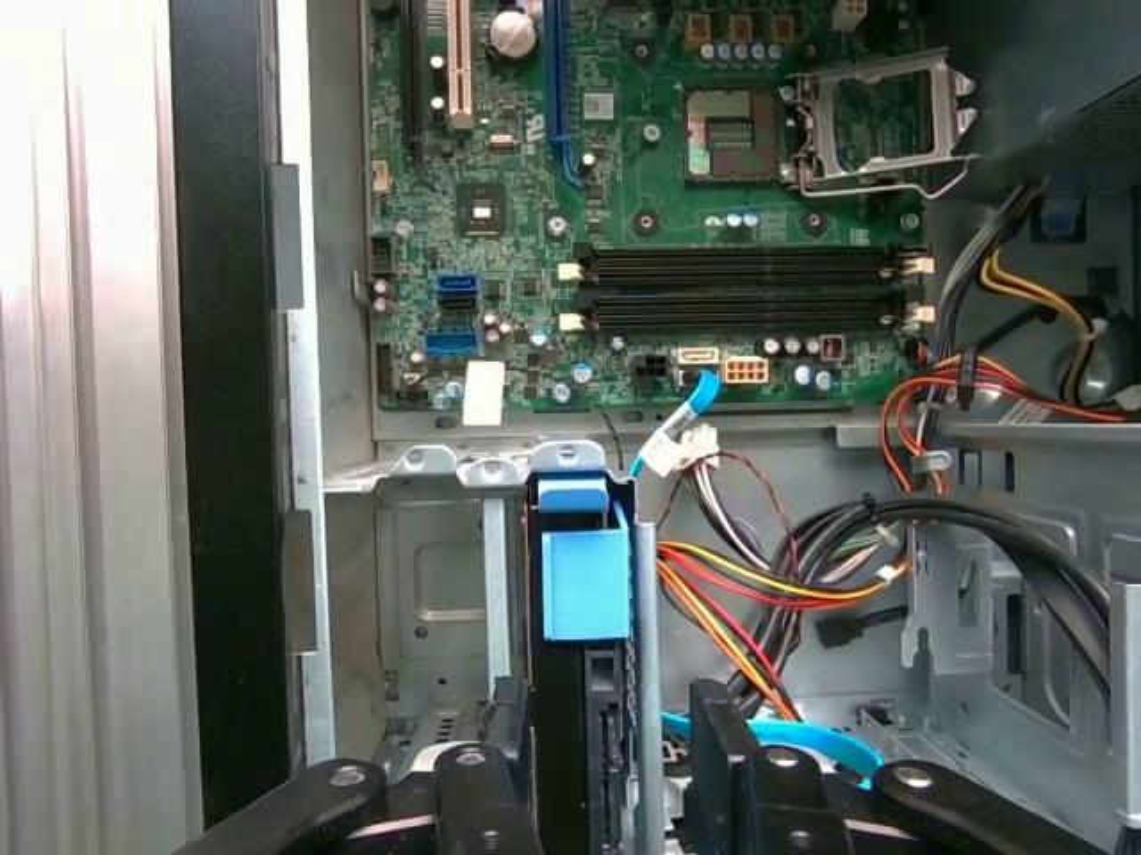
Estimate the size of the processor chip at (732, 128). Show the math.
Actual size ≈ 4.0 cm
Endpoints: (732, 91), (732, 182)
Apparent size = 182 - 91 = 91 px
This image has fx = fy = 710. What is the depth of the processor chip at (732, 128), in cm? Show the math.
Depth = focal length × actual size / apparent size = 710 × 4.0 / 91 = 31.2 cm
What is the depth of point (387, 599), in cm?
32.0
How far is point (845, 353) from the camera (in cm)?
31.0
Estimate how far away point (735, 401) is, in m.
0.31
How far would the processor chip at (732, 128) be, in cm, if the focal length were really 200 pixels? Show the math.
Depth = focal length × actual size / apparent size = 200 × 4.0 / 91 = 8.8 cm
